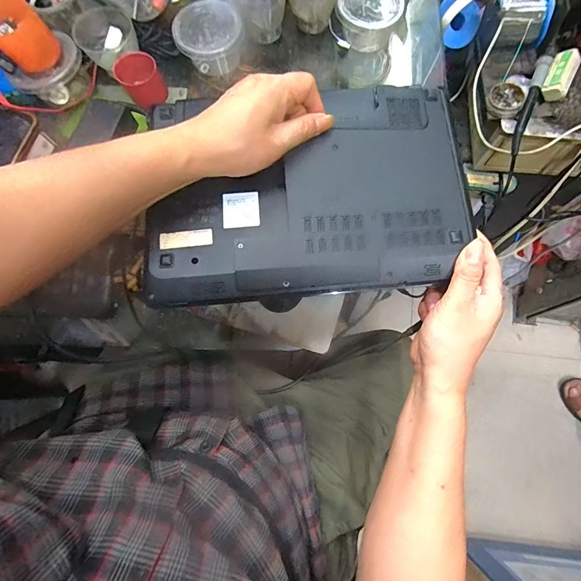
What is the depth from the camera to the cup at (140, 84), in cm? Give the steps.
Opposite edges: (124, 54), (151, 109)
True size parallel to the image plane ≈ 6.9 cm
Apparent size = sqrt((151 - 124)^2 + (109 - 54)^2) = 61 px
Focal length ≈ 360 px
Depth = focal length * true size / apparent size = 360 * 6.9 / 61 = 40.7 cm
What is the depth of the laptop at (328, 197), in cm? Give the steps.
Opposite edges: (145, 219), (468, 191)
True size parallel to the image plane ≈ 33.1 cm
Apparent size = sqrt((468 - 145)^2 + (219 - 191)^2) = 324 px
Depth = focal length * true size / apparent size = 360 * 33.1 / 324 = 36.8 cm
